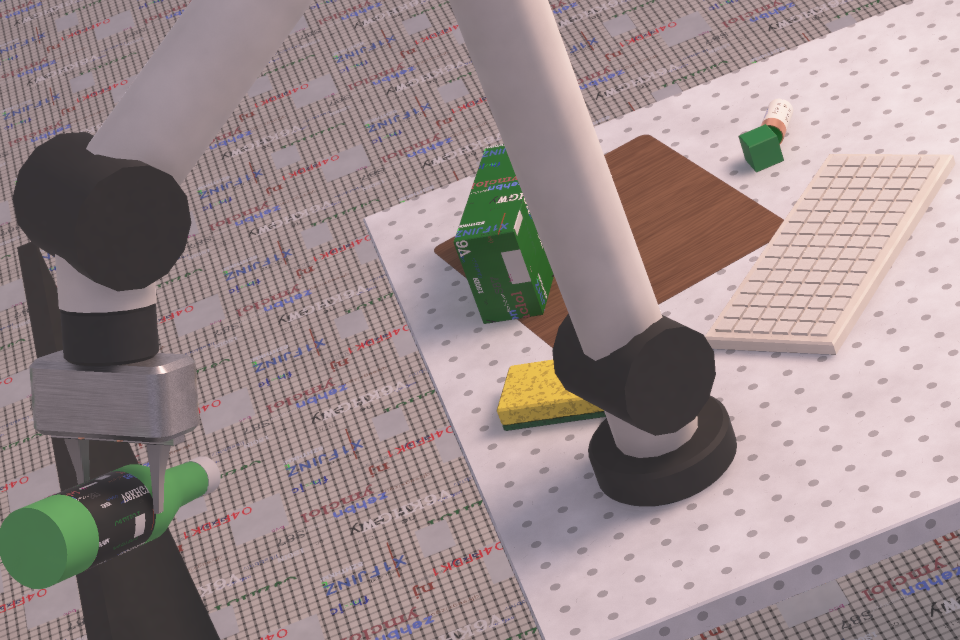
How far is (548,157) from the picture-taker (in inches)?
86.57

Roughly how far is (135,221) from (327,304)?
256.0 centimetres

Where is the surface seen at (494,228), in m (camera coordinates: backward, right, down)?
(-2.628, 0.014, -0.086)

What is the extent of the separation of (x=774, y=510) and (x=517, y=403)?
0.302 m

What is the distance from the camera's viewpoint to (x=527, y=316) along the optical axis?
2.667 m

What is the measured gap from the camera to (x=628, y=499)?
7.747 ft

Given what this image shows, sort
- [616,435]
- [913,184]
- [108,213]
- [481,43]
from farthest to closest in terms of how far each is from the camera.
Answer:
1. [913,184]
2. [616,435]
3. [481,43]
4. [108,213]

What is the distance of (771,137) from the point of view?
274.7 centimetres

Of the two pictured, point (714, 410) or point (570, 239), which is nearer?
point (570, 239)

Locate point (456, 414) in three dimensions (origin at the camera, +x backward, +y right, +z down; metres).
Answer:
(-2.568, -0.022, 0.086)

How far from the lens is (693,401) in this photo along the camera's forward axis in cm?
233.0

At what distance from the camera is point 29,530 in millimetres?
2003

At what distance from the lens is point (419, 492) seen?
4.058m

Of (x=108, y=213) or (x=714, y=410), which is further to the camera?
(x=714, y=410)

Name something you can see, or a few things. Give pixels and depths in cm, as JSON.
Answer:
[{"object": "block", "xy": [761, 148], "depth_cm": 274.9}, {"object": "battery", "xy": [778, 117], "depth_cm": 278.9}]

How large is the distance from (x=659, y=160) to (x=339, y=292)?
1.817 meters

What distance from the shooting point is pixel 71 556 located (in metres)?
1.997

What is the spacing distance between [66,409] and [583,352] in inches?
18.43
